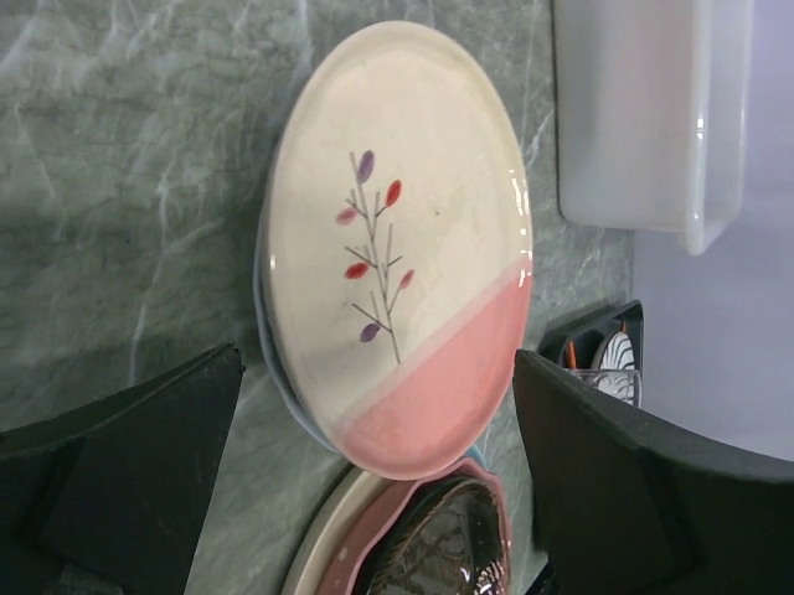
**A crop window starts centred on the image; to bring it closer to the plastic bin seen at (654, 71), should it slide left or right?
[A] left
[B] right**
B

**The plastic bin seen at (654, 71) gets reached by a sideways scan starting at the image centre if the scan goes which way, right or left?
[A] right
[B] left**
A

